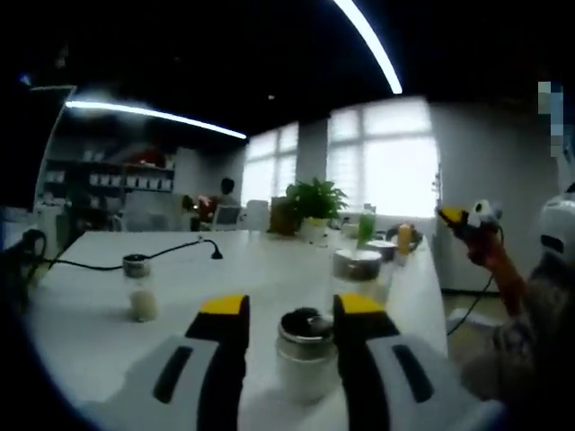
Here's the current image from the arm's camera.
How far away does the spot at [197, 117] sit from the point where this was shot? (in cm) I'd say 341.6 centimeters.
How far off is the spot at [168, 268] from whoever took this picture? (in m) 0.387 meters or so.
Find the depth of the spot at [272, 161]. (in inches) I'd say 152.0 inches.
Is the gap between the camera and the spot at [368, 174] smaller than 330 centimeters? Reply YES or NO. YES.
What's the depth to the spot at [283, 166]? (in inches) I'd say 143.3 inches.
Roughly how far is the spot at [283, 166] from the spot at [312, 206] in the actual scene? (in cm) Straight line: 274.0 centimeters.
